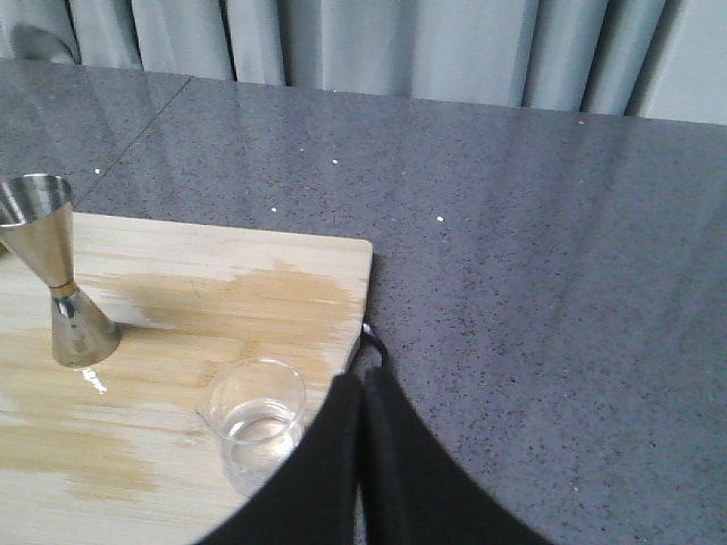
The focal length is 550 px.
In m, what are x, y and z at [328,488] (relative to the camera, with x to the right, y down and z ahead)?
(-0.005, 0.030, 0.073)

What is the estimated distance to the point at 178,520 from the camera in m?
0.282

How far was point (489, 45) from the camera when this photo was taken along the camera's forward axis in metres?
0.640

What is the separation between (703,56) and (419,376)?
1.673 feet

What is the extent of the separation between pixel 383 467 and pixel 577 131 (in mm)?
630

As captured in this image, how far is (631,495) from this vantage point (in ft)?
1.038

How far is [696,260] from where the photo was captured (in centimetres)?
47.3

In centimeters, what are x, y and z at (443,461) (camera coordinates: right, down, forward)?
(1.1, 2.9, 8.1)

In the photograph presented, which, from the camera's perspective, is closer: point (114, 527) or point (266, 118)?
point (114, 527)

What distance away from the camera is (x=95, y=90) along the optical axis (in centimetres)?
67.8

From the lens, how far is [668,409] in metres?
0.360

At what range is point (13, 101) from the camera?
65.2 centimetres

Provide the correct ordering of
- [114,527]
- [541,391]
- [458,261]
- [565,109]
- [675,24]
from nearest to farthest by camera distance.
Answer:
1. [114,527]
2. [541,391]
3. [458,261]
4. [675,24]
5. [565,109]

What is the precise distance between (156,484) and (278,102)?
48.6 cm

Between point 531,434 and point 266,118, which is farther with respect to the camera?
point 266,118

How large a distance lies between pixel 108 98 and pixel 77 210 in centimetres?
22.5

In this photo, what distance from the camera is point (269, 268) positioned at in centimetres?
42.5

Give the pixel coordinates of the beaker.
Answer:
(256, 426)
